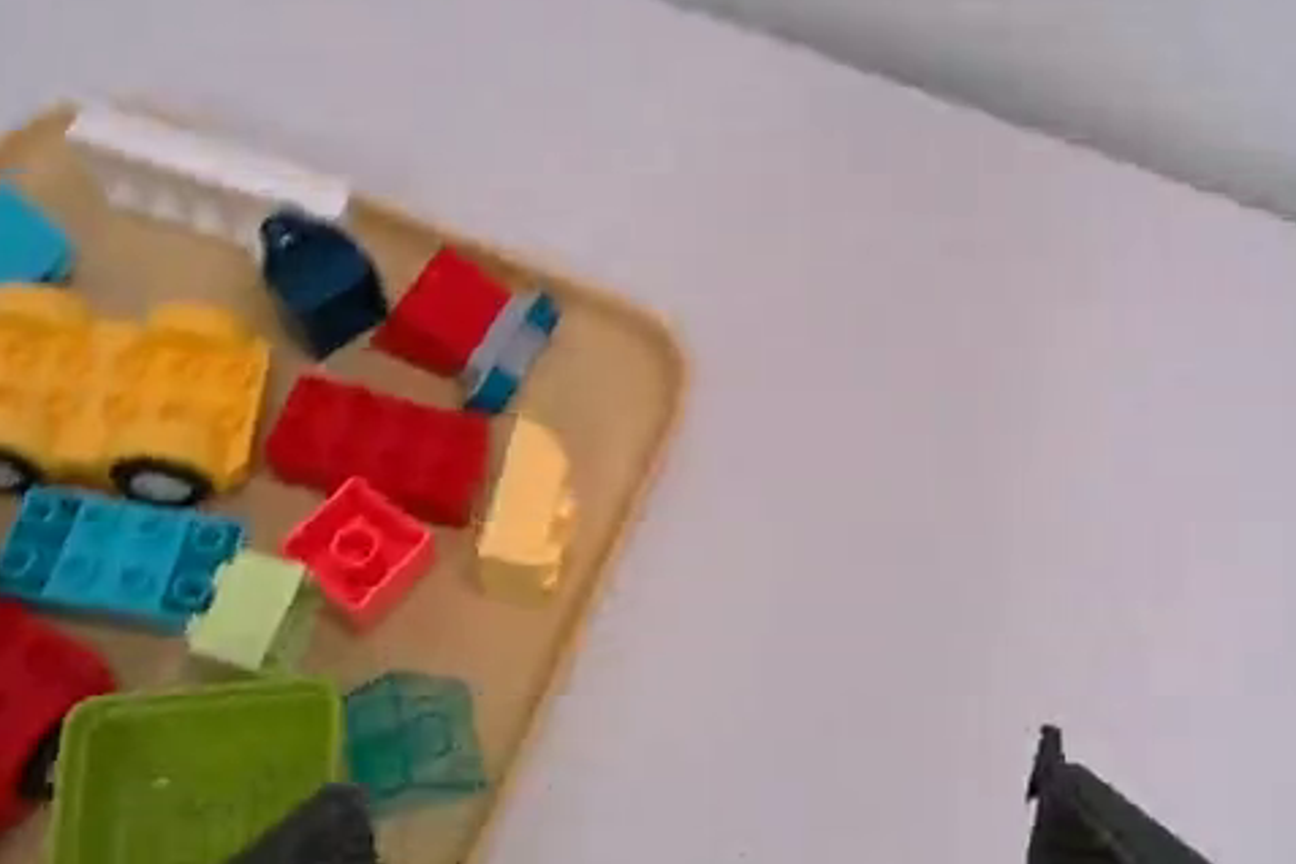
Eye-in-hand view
- the small red brick at x=362, y=552 grip opening: 3.2 centimeters
- the blue brick at x=120, y=558 width (real): 3.5 centimeters
- approx. length of the long red brick at x=381, y=449: 6.7 centimeters
- max dimension of the blue brick at x=120, y=558: 6.2 centimeters
